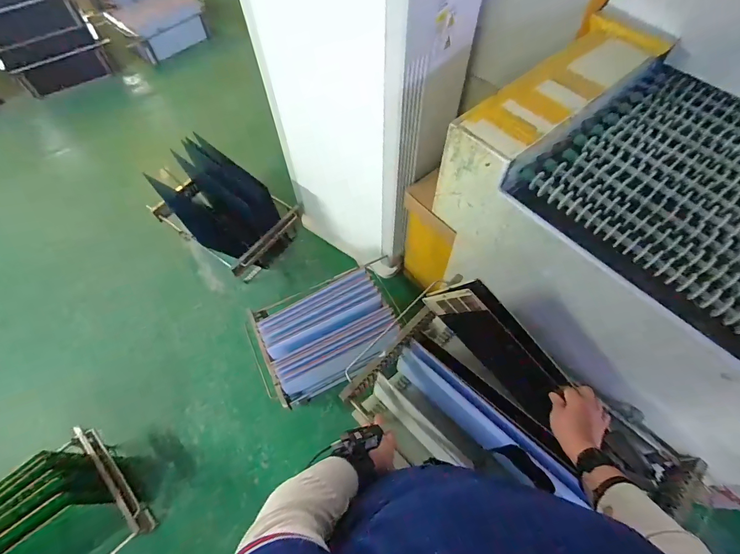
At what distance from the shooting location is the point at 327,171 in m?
1.401

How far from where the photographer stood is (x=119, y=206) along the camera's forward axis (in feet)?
6.892

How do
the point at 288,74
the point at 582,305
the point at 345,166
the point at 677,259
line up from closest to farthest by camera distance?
the point at 677,259 → the point at 582,305 → the point at 288,74 → the point at 345,166

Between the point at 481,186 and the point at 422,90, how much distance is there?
43.1 cm

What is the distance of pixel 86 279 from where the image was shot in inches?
74.14

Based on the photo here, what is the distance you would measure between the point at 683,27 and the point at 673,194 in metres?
0.672

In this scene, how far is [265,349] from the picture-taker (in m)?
1.305

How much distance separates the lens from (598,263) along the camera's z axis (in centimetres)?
62.5

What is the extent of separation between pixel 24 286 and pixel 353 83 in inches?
75.15

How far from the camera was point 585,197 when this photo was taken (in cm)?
72.3

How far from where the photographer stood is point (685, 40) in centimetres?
103.4

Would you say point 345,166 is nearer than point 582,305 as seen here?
No

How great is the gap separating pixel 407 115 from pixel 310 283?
1.208 m

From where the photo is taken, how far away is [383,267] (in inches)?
66.46

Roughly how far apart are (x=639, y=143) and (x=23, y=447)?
2441 mm

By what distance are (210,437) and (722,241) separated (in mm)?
1641

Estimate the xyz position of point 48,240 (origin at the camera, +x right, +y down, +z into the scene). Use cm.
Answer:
(-167.9, -18.9, 193.2)

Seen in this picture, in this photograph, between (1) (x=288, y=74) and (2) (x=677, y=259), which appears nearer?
(2) (x=677, y=259)

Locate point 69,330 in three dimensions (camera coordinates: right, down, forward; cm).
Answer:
(-142.0, 25.5, 175.1)

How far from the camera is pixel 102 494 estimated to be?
3.702ft

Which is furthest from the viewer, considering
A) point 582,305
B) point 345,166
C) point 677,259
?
point 345,166

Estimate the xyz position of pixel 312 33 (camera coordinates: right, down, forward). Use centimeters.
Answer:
(-15.3, -64.7, 98.3)

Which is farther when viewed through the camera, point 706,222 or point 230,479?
point 230,479
